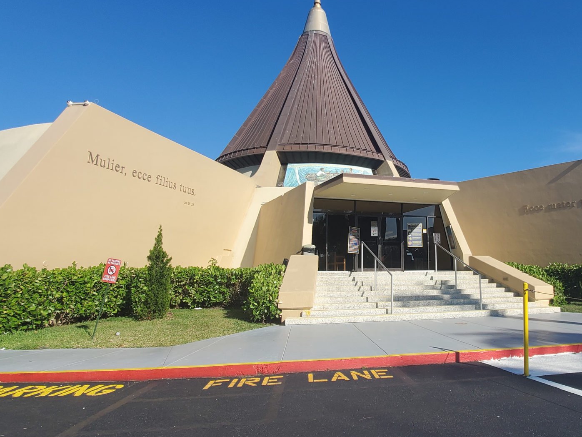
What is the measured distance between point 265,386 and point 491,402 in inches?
111

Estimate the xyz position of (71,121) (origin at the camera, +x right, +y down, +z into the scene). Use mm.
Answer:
(-5238, -2463, 12330)

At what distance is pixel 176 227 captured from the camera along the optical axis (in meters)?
15.5

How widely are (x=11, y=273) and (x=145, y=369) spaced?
560 centimetres

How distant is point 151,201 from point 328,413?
11.2 meters

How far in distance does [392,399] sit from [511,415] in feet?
4.35

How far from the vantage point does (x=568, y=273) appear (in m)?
14.1

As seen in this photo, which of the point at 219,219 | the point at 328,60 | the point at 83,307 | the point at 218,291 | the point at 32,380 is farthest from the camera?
the point at 328,60

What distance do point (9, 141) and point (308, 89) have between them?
687 inches

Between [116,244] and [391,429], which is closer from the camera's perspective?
[391,429]

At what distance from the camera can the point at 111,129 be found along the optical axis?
43.5 ft

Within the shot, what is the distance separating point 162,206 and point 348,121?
1387 centimetres

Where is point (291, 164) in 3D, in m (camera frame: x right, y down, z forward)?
(0.30, -2.89, 23.45)

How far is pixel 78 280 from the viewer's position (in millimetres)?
11696

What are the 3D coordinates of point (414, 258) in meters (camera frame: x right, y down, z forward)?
(5.01, 1.59, 16.84)

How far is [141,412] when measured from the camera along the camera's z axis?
5118mm

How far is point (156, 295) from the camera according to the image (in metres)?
11.9

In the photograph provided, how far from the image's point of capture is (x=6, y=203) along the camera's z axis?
11106mm

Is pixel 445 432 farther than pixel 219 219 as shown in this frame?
No

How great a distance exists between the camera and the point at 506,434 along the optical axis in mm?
3613

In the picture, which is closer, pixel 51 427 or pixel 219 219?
pixel 51 427

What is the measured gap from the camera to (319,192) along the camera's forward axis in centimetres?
1528

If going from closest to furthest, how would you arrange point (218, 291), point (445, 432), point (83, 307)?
1. point (445, 432)
2. point (83, 307)
3. point (218, 291)
